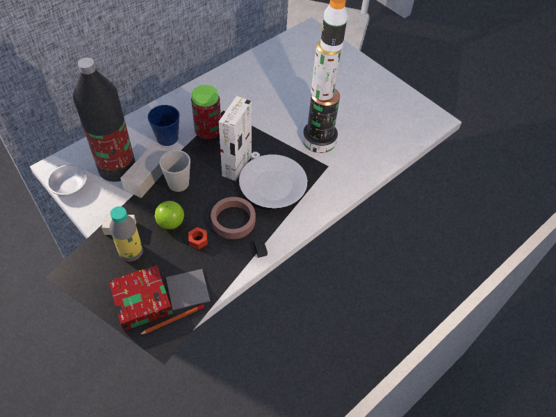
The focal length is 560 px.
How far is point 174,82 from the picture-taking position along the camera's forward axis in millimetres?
1642

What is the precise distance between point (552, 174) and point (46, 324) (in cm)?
226.1

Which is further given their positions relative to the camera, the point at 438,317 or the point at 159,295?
the point at 438,317

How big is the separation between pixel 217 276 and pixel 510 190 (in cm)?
180.9

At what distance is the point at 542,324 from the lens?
2.154m

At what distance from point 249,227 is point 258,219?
1.81 inches

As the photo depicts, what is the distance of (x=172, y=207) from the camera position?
1198 mm

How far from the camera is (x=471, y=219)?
95.65 inches

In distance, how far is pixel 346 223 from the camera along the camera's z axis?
2.391 metres

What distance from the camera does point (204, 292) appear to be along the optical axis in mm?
1140

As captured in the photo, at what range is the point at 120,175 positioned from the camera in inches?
50.82

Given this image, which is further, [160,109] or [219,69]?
[219,69]

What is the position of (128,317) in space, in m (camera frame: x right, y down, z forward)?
(-0.284, 0.207, 1.073)

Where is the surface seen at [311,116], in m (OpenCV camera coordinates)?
(0.078, -0.214, 1.310)

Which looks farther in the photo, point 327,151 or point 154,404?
point 154,404

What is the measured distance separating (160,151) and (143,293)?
36.1cm

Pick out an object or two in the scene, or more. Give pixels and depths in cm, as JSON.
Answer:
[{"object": "nut", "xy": [195, 233], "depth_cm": 121.5}, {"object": "can", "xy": [324, 73], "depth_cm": 119.5}, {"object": "box", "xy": [140, 297], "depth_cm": 109.7}]

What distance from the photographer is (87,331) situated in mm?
2063
